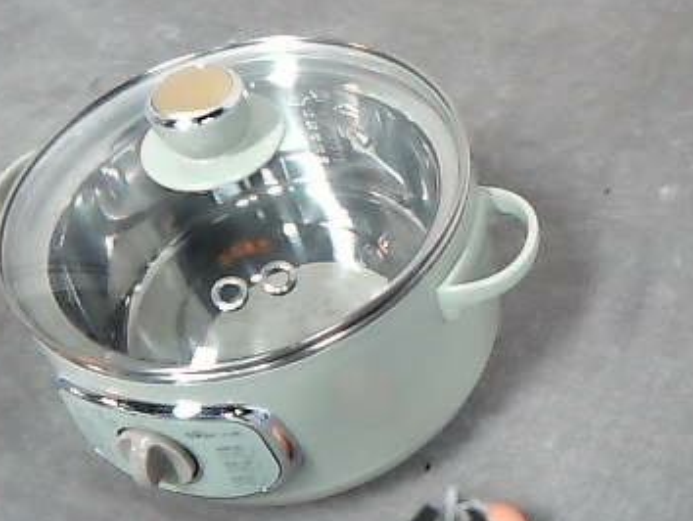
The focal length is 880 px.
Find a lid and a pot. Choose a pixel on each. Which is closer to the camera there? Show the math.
Lid: at (239, 202), depth: about 51.8 cm
Pot: at (288, 359), depth: about 37.9 cm
Compare the depths: 37.9 < 51.8
Closer to the camera: pot
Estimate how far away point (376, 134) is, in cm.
49.0
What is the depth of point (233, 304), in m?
0.538
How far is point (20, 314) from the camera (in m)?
0.414
